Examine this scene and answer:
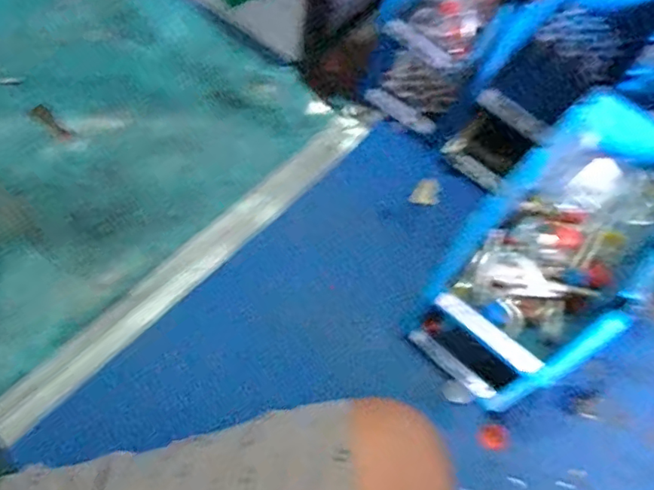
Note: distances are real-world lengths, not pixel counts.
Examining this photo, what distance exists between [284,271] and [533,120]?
1.103 feet

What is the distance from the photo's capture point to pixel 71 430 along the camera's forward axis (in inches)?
21.49

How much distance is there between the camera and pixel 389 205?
700mm

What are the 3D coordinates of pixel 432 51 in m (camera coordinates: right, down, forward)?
(0.130, -0.240, 0.665)

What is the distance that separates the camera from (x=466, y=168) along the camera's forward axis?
2.308 feet

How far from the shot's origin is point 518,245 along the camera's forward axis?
0.520 meters

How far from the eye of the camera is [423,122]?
2.408 feet

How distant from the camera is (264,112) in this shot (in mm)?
759

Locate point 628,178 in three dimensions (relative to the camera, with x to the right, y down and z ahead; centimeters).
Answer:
(30.3, -6.7, 54.7)

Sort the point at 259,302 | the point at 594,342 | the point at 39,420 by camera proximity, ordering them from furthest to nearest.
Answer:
the point at 259,302, the point at 39,420, the point at 594,342

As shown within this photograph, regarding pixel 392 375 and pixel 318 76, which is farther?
pixel 318 76

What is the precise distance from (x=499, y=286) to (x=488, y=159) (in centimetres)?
22.7

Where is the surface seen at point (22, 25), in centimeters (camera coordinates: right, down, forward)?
(-45.8, -33.1, 79.0)

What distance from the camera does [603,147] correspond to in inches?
21.69

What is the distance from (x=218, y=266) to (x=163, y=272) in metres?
0.065

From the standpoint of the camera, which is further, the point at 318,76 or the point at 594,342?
the point at 318,76

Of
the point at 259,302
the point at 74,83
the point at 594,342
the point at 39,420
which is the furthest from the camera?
the point at 74,83

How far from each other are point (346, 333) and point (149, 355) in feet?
0.737

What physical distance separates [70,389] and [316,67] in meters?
0.535

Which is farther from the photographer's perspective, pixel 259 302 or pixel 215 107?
pixel 215 107

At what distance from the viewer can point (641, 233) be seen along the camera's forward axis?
0.522 meters

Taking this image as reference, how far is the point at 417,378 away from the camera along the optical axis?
60.4 centimetres

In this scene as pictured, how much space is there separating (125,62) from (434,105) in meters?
0.452
